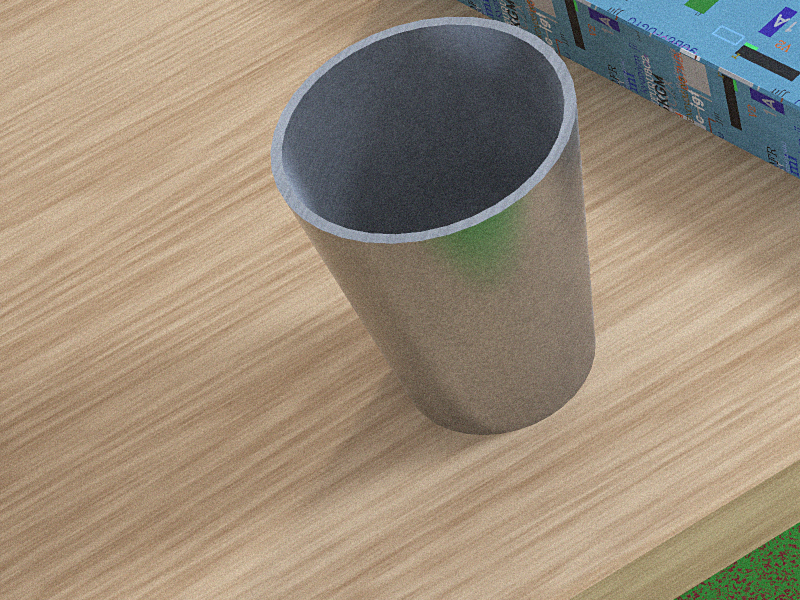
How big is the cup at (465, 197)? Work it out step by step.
Physical size ≈ 11.3 cm
Opposite edges: (365, 38), (583, 383)
Apparent size = √((583 - 365)² + (383 - 38)²) = 408 px
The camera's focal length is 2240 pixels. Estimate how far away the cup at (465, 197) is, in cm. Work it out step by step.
Distance = focal length · physical size / apparent size = 2240 · 11.3 / 408 = 62.0 cm
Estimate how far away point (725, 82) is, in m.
0.645
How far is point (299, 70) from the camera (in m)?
0.736
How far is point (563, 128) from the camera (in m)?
0.554
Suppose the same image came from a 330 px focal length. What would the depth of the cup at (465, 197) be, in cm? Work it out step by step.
Distance = focal length · physical size / apparent size = 330 · 11.3 / 408 = 9.1 cm
